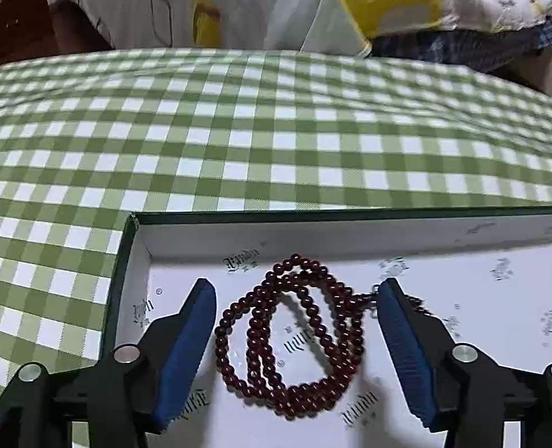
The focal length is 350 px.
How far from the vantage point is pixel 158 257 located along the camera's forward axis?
16.3cm

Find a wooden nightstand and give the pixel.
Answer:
[9, 0]

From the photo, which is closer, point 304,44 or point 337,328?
point 337,328

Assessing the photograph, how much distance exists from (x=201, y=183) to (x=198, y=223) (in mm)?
58

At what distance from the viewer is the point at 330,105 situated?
24.7cm

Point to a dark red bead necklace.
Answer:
[291,343]

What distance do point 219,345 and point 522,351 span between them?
156 millimetres

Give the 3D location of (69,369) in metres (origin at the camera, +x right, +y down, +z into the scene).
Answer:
(-0.097, 0.069, 0.132)

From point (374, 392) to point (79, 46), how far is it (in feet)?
5.681

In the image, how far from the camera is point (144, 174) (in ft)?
0.658

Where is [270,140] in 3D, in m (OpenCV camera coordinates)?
(-0.004, -0.054, 0.223)

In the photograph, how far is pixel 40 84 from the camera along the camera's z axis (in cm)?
29.1

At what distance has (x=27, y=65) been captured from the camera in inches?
12.52

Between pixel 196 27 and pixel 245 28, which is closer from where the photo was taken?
pixel 245 28

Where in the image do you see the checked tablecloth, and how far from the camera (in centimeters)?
(240, 130), 22.7 centimeters

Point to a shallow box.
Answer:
(353, 215)

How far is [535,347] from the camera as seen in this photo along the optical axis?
0.145 m

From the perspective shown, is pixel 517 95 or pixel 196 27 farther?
pixel 196 27

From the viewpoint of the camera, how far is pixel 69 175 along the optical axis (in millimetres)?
197

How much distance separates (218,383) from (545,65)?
1.738m

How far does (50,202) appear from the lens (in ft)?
0.604
